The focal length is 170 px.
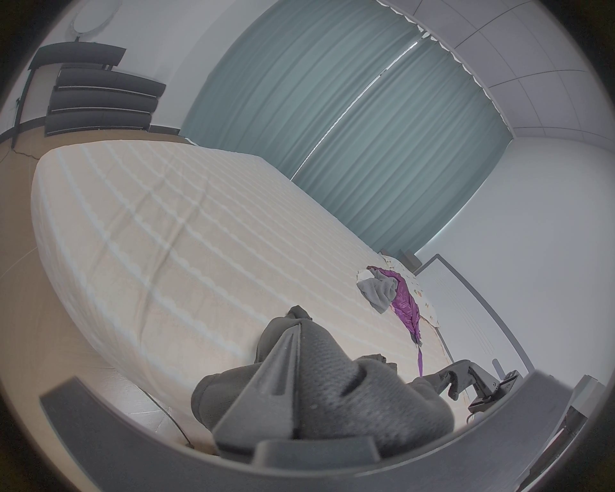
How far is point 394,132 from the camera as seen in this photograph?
133.8 centimetres

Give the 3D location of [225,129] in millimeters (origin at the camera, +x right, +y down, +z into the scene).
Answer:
(-918, -1315, 1527)

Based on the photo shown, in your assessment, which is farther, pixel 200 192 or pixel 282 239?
pixel 282 239

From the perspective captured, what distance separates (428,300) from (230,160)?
1.631 m

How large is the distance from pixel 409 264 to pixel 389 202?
723 millimetres

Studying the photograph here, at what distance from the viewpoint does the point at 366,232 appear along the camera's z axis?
5.984 feet

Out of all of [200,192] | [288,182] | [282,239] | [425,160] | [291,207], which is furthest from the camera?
[425,160]

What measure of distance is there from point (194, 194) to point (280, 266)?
310 mm

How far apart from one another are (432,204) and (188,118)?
10.191 ft

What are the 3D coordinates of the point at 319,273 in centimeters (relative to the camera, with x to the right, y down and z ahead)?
(4.2, 9.2, 54.1)

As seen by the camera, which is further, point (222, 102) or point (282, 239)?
point (222, 102)

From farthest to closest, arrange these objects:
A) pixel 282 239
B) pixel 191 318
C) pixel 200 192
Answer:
pixel 282 239 > pixel 200 192 > pixel 191 318

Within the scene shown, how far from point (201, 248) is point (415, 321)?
0.954 meters

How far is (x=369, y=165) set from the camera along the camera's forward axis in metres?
1.523

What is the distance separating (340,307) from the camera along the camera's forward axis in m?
0.478

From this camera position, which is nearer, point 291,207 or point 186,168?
point 186,168

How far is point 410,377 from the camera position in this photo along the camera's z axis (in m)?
0.413

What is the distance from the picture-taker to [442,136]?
1242 millimetres

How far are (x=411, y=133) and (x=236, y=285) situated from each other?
1.980m

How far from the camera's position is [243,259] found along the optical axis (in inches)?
14.34

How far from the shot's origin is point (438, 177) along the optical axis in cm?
143.7

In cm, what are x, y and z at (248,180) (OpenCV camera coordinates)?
(-27.7, -31.5, 74.1)

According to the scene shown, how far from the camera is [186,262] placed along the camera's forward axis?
10.07 inches
